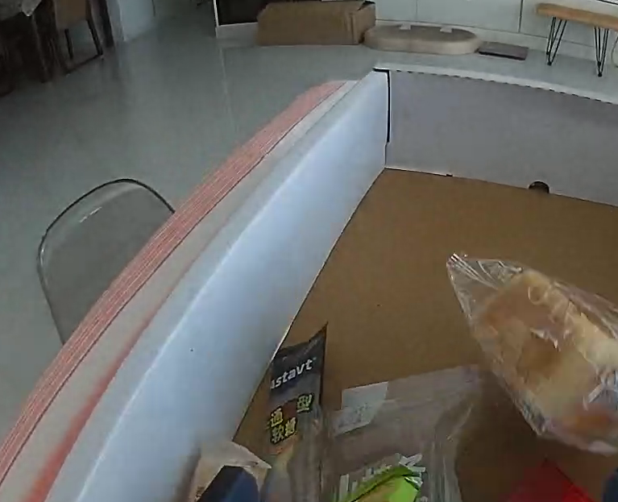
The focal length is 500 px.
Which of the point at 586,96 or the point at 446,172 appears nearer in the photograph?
the point at 586,96

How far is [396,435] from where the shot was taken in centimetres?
19.6

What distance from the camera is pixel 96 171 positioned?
194.4 cm

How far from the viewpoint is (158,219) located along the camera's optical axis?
0.75 metres

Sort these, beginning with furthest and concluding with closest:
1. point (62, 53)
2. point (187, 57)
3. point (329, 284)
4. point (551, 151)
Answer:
1. point (62, 53)
2. point (187, 57)
3. point (551, 151)
4. point (329, 284)

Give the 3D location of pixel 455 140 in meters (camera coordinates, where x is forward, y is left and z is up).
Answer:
(0.398, -0.118, 0.095)

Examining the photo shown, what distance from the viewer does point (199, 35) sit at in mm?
3337

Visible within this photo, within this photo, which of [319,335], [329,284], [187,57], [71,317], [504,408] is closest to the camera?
[504,408]

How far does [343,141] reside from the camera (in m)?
0.32

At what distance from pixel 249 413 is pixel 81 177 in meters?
1.97

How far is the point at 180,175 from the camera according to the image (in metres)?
1.77

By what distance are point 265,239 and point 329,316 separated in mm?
72

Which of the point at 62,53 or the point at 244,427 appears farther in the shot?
the point at 62,53

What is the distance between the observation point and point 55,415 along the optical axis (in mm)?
251

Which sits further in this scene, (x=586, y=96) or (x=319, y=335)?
(x=586, y=96)

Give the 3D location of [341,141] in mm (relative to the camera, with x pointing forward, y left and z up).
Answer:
(319, -19, 71)

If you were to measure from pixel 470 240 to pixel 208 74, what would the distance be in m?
2.56

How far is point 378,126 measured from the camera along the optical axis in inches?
15.23

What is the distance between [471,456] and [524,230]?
187 millimetres

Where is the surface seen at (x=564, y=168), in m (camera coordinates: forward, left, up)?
(0.373, -0.207, 0.076)

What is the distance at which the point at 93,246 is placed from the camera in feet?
2.19

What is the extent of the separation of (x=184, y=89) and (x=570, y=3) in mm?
2045

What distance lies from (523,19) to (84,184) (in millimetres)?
2273
